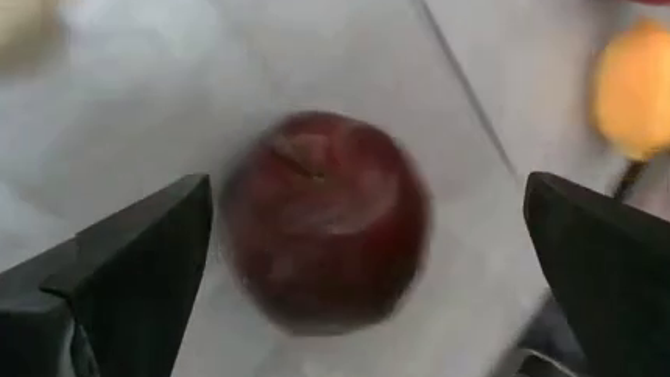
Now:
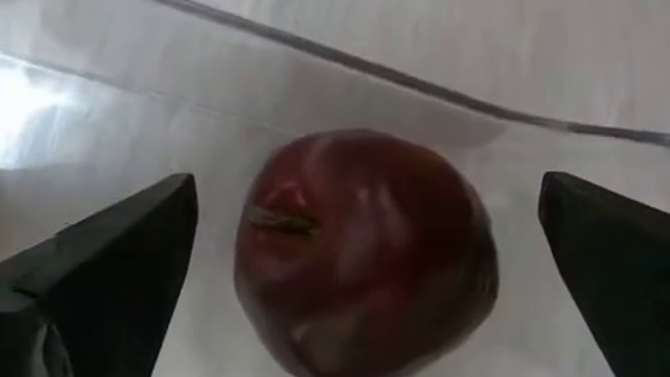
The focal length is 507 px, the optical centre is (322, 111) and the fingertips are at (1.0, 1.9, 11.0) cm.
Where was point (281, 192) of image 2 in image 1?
[308, 139]
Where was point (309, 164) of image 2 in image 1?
[339, 132]
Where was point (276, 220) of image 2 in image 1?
[292, 157]
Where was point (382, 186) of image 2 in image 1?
[390, 176]
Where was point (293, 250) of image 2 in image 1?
[294, 185]
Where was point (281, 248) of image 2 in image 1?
[285, 179]
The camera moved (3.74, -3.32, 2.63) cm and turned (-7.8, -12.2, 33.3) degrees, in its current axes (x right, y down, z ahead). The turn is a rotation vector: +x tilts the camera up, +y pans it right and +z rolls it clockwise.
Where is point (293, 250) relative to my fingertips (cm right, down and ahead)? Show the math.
Match in image 1: (294, 185)
Lens distortion: small
With the camera's turn undone = (294, 185) rotated by (7.8, 12.2, -33.3) degrees = (423, 92)
Disparity in y = 92 - 250 = -158 px
Pixels from centre = 92 - 111 = -19 px
Depth = (focal length * move down - pixels from centre * move ahead) / disparity = (507 * (-3.32) - (-19) * 2.63) / (-158) = (-1683.24 - (-49.97)) / (-158) = -1633.27 / (-158) = 10.3 cm
Right of the camera = (x - centre x) * depth / focal length = (293 - 322) * 10.3 / 507 = -0.6 cm
Down from the camera = (y - centre y) * depth / focal length = (250 - 111) * 10.3 / 507 = 2.8 cm
Offset = (right, down, depth) - fingertips = (-0.6, 2.8, 10.3) - (1.0, 1.9, 11.0) = (-1.6, 0.9, -0.7) cm
Between the fingers? yes
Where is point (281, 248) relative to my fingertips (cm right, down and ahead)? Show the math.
Match in image 1: (285, 179)
Lens distortion: small
With the camera's turn undone = (285, 179) rotated by (7.8, 12.2, -33.3) degrees = (412, 92)
Disparity in y = 92 - 248 = -156 px
Pixels from centre = 92 - 111 = -19 px
Depth = (focal length * move down - pixels from centre * move ahead) / disparity = (507 * (-3.32) - (-19) * 2.63) / (-156) = (-1683.24 - (-49.97)) / (-156) = -1633.27 / (-156) = 10.5 cm
Right of the camera = (x - centre x) * depth / focal length = (281 - 322) * 10.5 / 507 = -0.8 cm
Down from the camera = (y - centre y) * depth / focal length = (248 - 111) * 10.5 / 507 = 2.8 cm
Offset = (right, down, depth) - fingertips = (-0.8, 2.8, 10.5) - (1.0, 1.9, 11.0) = (-1.8, 0.9, -0.5) cm
Between the fingers? yes
